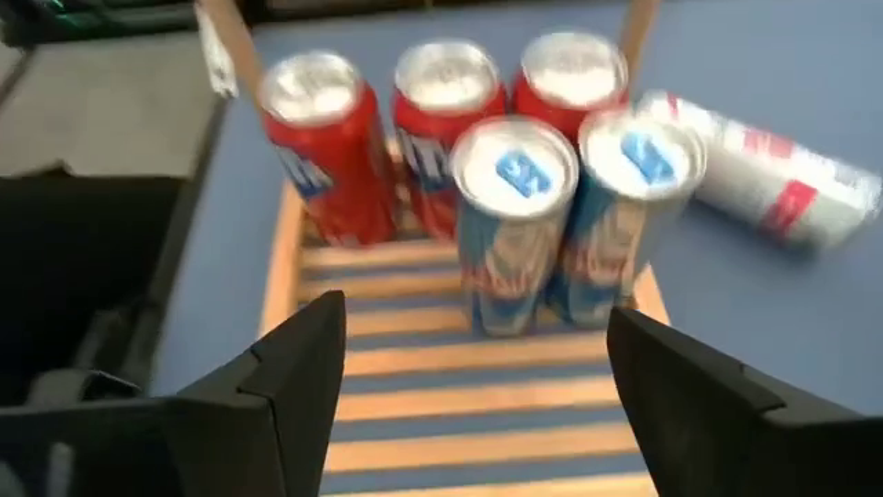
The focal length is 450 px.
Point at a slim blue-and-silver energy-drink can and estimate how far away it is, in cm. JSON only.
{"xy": [513, 156], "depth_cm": 18.8}
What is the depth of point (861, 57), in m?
0.407
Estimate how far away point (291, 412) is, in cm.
7.2
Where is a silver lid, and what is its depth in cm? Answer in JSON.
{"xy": [574, 69], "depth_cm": 23.5}
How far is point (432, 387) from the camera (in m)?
0.274
